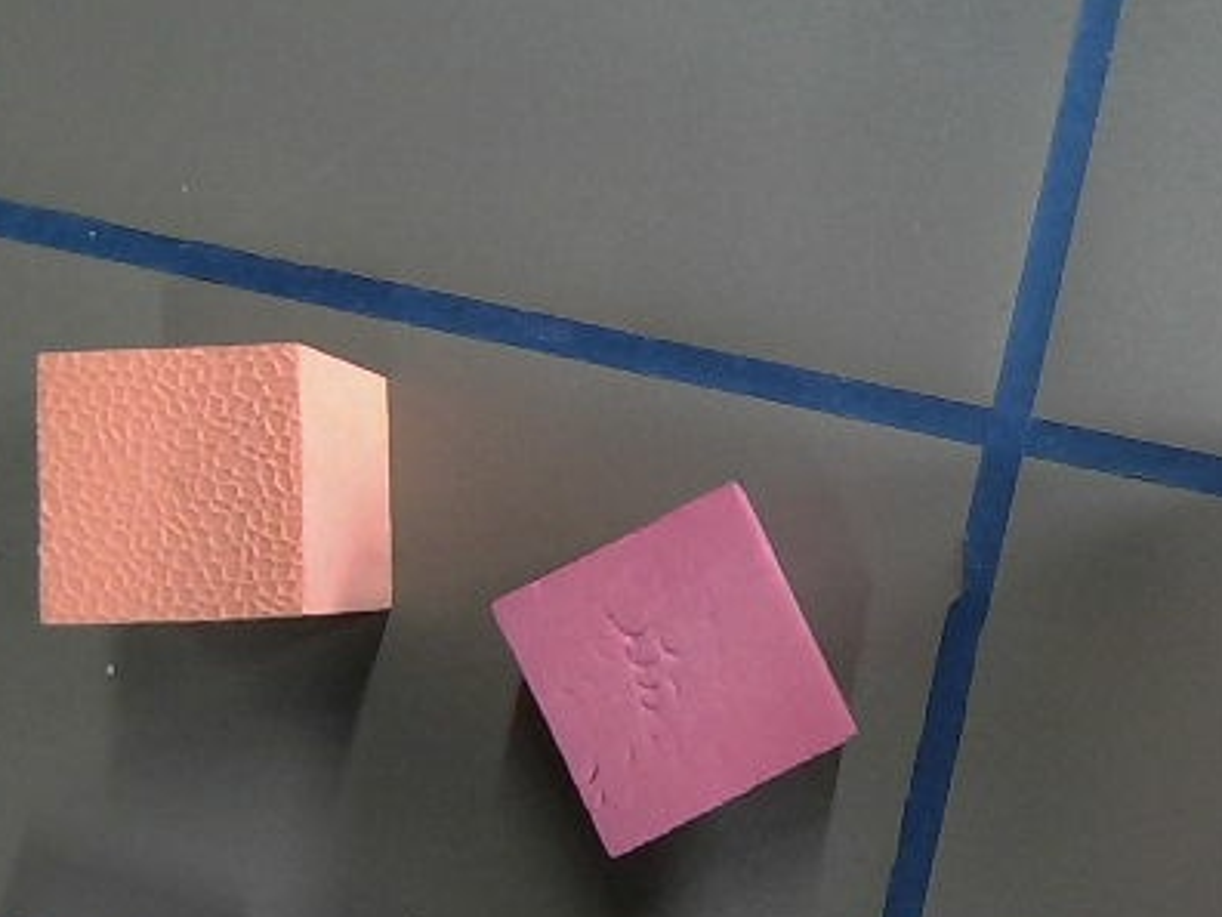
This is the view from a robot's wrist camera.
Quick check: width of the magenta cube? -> I'd say 0.059 m.
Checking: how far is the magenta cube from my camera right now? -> Looks like 0.308 m.
